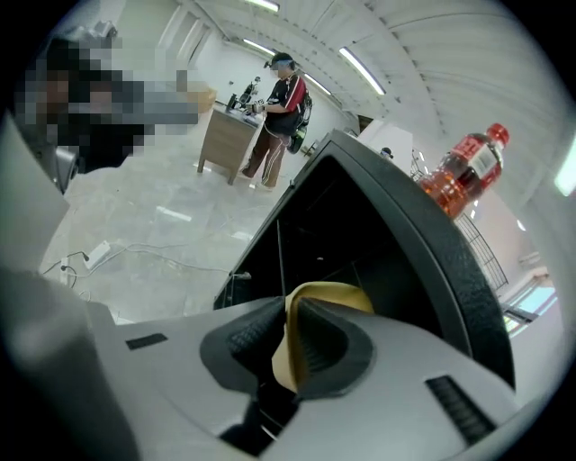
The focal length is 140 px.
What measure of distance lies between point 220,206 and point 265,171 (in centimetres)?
77.2

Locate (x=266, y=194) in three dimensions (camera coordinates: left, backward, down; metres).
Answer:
(0.337, -1.830, -0.494)

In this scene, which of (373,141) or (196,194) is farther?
(373,141)

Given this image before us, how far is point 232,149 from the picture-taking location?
1207mm

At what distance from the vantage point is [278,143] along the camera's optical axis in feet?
4.593

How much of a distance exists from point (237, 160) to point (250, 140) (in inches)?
10.54

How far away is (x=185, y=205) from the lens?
104.0 centimetres

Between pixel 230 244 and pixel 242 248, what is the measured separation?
10.8 centimetres

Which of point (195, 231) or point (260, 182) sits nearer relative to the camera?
point (195, 231)

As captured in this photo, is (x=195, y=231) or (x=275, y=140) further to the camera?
(x=275, y=140)

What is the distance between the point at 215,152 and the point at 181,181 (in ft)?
1.530

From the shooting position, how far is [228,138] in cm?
112.0

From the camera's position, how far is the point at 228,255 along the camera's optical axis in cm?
103.4

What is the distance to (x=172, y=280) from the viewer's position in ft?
2.265

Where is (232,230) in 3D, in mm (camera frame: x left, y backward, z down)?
(538, -1193, 3)

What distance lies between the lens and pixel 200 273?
83.1cm

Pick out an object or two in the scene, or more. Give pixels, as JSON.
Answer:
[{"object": "red soda bottle", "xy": [464, 170]}, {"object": "tan-yellow container", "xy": [330, 294]}]

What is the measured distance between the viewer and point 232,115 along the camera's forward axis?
1.012 metres
